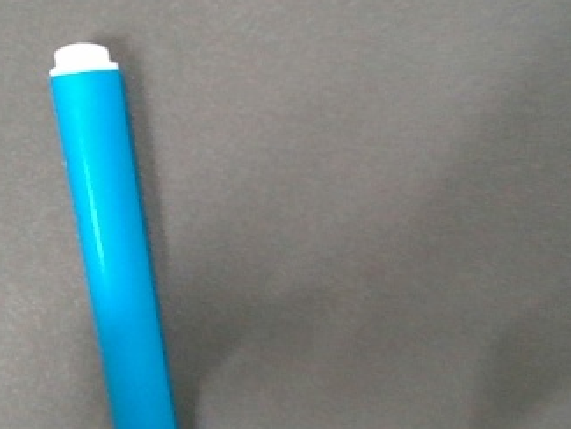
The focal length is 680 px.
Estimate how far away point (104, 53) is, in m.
0.151
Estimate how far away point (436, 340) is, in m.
0.168
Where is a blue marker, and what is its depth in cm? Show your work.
Position in the image: (88, 92)
Opposite edges: (96, 323), (156, 313)
Size in pixels = sqrt((156 - 96)^2 + (323 - 313)^2) = 61 px
True size ≈ 1.4 cm
Depth = focal length * true size / size in pixels = 680 * 1.4 / 61 = 15.6 cm
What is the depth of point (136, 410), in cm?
16.1
